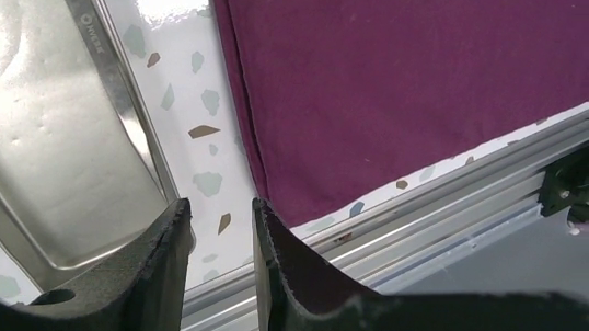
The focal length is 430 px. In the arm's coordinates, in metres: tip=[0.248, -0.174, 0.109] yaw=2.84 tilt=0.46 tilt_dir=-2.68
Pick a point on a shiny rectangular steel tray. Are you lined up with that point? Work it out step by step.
Shiny rectangular steel tray: pixel (11, 83)
Going straight down, the gripper lands at: (165, 89)
Offset right in the picture: about -0.072 m
Offset up in the picture: about 0.014 m
Picture right, in the arm's axes = (cos(yaw), sin(yaw)) = (cos(2.84), sin(2.84)) = (-0.955, 0.297)
Picture up, in the arm's axes = (-sin(yaw), cos(yaw)) = (-0.297, -0.955)
Move = offset right * picture right + offset up * picture up = -0.072 * (-0.955, 0.297) + 0.014 * (-0.297, -0.955) = (0.065, -0.035) m
Target = tip + move = (0.248, -0.174) + (0.065, -0.035) = (0.313, -0.209) m
Length of the move = sqrt(0.065^2 + (-0.035)^2) = 0.074 m
Lined up (within 0.02 m)? 0.074 >= 0.02, so no
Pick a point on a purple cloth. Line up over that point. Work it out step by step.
Purple cloth: pixel (403, 7)
Going straight down, the gripper lands at: (165, 89)
Offset right in the picture: about 0.145 m
Offset up in the picture: about 0.033 m
Picture right, in the arm's axes = (cos(yaw), sin(yaw)) = (cos(2.84), sin(2.84)) = (-0.955, 0.297)
Picture up, in the arm's axes = (-sin(yaw), cos(yaw)) = (-0.297, -0.955)
Move = offset right * picture right + offset up * picture up = 0.145 * (-0.955, 0.297) + 0.033 * (-0.297, -0.955) = (-0.148, 0.012) m
Target = tip + move = (0.248, -0.174) + (-0.148, 0.012) = (0.100, -0.162) m
Length of the move = sqrt((-0.148)^2 + 0.012^2) = 0.148 m
Already lined up (within 0.02 m)? 0.148 >= 0.02, so no
